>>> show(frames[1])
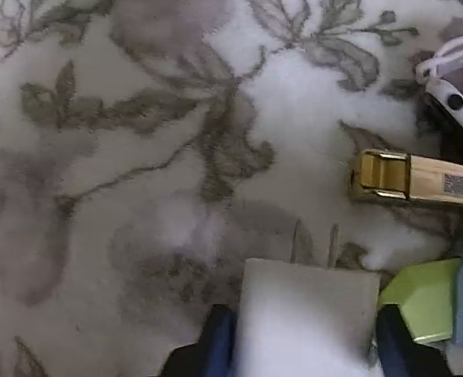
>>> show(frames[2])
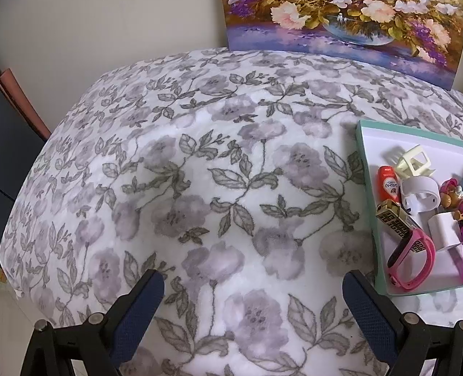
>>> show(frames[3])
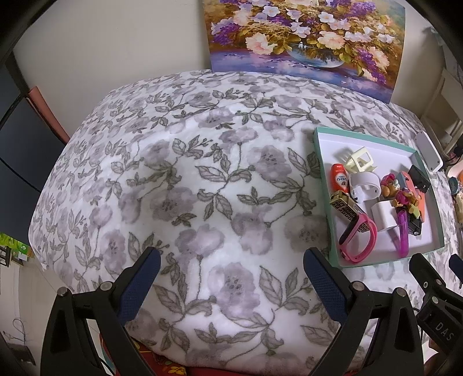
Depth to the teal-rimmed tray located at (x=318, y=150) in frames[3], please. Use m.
0.255m
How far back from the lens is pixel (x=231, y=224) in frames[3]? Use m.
0.241m
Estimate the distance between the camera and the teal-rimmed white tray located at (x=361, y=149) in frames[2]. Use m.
0.249m
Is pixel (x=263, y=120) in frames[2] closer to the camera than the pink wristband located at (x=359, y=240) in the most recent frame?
No
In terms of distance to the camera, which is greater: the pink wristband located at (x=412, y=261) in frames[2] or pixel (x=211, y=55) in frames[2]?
Pixel (x=211, y=55) in frames[2]
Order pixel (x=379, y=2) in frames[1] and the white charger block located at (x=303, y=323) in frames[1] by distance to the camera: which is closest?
The white charger block located at (x=303, y=323) in frames[1]
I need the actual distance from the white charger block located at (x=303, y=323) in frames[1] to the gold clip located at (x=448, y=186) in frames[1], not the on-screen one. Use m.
0.067m
